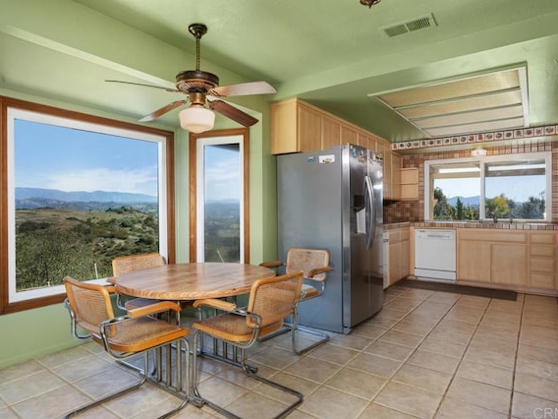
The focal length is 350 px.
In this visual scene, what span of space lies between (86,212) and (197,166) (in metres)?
1.23

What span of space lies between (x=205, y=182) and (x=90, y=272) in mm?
1490

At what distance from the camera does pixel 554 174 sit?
5.44 m

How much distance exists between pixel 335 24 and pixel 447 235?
4251mm

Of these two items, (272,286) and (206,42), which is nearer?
(272,286)

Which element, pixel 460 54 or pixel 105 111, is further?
pixel 105 111

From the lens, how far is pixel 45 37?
194cm

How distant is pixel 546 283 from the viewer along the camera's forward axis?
487cm

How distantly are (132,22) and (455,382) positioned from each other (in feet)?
10.7

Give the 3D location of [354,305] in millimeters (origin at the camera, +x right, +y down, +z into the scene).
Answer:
(723, 924, 3390)

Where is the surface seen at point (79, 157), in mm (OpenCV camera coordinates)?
(-1919, -495, 3304)

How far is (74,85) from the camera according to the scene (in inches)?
108

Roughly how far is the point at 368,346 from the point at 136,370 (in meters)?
1.90

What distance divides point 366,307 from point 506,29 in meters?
2.61

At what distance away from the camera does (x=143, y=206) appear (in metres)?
3.86

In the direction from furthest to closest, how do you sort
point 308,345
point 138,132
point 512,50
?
point 138,132 > point 308,345 > point 512,50

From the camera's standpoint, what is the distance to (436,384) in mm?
2382

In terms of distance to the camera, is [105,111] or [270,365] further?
[105,111]

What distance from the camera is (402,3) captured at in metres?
2.18

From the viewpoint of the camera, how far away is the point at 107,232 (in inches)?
140

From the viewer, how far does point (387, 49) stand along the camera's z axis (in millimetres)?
2789

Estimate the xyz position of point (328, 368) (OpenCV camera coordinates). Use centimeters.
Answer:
(37, 118, 261)

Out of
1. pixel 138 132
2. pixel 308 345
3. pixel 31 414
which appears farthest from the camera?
pixel 138 132
